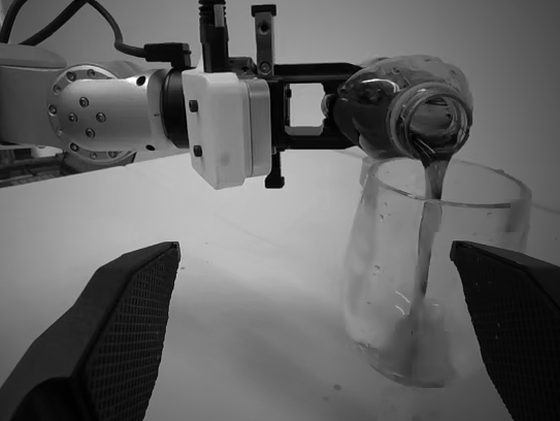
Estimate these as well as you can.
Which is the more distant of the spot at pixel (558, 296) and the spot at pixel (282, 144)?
the spot at pixel (282, 144)
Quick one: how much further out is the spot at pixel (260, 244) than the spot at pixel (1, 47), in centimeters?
26 centimetres
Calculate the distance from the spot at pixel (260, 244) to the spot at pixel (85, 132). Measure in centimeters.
29 centimetres
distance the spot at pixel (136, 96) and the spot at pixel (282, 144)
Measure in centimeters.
9 centimetres
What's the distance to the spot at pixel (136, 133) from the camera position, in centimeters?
24 centimetres
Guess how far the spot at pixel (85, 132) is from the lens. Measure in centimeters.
24 centimetres
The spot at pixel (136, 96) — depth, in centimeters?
23 centimetres
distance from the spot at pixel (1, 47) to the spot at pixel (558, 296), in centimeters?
30 centimetres
